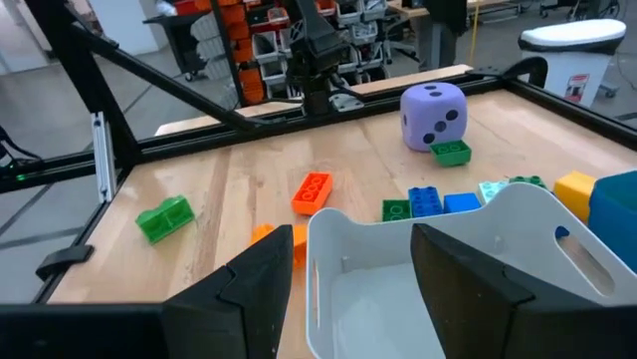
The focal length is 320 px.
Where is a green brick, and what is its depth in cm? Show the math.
Location: (160, 220)
Opposite edges: (158, 207), (174, 231)
Size in pixels = sqrt((174 - 158)^2 + (231 - 207)^2) = 29 px
Real size ≈ 3.7 cm
Depth = focal length * real size / size in pixels = 320 * 3.7 / 29 = 40.8 cm
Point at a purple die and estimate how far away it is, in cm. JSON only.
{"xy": [434, 100], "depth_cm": 43.9}
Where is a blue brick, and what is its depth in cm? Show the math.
Location: (423, 195)
Opposite edges: (411, 204), (439, 198)
Size in pixels = sqrt((439 - 411)^2 + (204 - 198)^2) = 29 px
Real size ≈ 3.1 cm
Depth = focal length * real size / size in pixels = 320 * 3.1 / 29 = 34.2 cm
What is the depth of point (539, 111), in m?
0.53
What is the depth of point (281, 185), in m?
0.46
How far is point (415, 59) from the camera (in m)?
3.47
